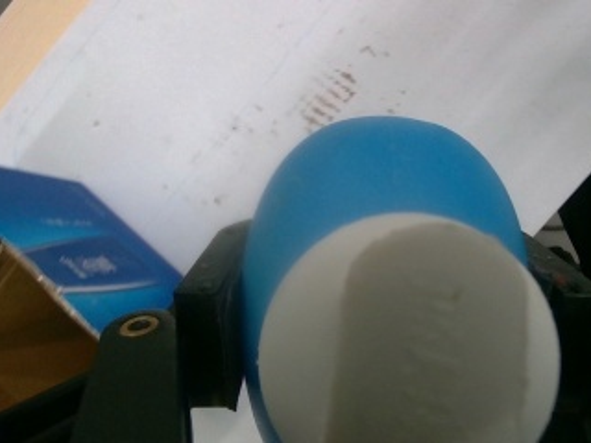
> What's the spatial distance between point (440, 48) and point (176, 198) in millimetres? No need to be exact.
306
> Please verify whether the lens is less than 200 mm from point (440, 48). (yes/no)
no
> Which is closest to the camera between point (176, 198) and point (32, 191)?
point (32, 191)
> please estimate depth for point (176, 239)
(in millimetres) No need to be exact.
426
